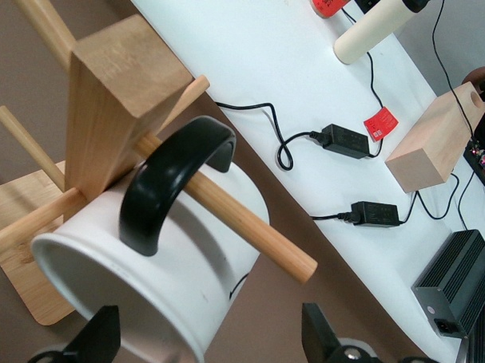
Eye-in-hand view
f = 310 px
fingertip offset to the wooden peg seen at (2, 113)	Left: 15.1cm / up: 11.5cm / forward: 6.2cm
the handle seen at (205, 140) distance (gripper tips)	9.8cm
